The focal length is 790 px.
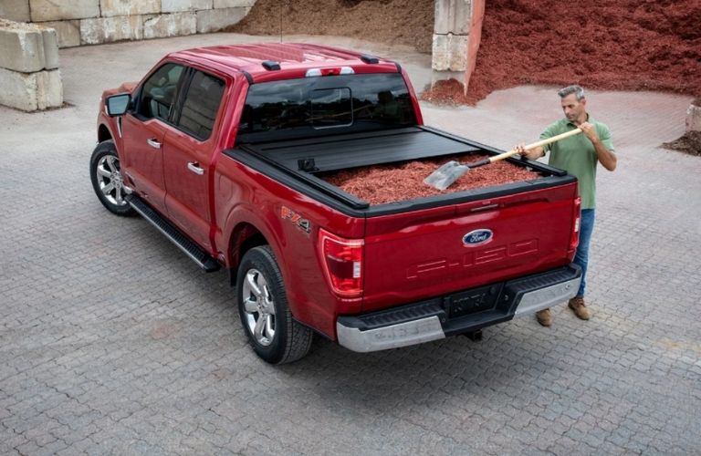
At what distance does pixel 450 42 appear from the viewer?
14359mm

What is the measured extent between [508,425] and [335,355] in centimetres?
143

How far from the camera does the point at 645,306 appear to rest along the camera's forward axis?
6.77m

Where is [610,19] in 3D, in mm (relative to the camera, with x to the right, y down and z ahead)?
(5637, -4527, 17188)

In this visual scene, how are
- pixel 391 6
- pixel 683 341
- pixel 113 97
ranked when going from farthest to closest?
pixel 391 6 > pixel 113 97 > pixel 683 341

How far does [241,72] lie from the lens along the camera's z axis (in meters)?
6.09

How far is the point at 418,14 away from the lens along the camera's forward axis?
20.9 meters

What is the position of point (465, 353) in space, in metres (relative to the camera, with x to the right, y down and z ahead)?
(0.85, 0.94, 5.91)

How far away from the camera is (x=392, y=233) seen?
15.1ft

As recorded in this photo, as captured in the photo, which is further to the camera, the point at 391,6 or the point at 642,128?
the point at 391,6

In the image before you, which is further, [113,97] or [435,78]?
[435,78]

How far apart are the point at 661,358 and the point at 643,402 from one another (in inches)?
28.9

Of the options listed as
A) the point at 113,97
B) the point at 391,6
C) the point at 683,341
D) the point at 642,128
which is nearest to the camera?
the point at 683,341

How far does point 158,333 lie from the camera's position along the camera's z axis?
239 inches

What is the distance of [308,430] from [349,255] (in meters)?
1.16

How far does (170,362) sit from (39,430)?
1.06 meters

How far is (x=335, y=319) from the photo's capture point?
4.75 m

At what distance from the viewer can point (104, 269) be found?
7.17 m

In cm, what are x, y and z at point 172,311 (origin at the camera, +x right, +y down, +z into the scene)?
(-144, 68, 643)

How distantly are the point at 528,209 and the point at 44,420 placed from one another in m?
3.32

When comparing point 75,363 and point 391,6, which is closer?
point 75,363

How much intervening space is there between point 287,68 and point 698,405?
12.6ft

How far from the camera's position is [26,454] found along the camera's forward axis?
4.59 meters
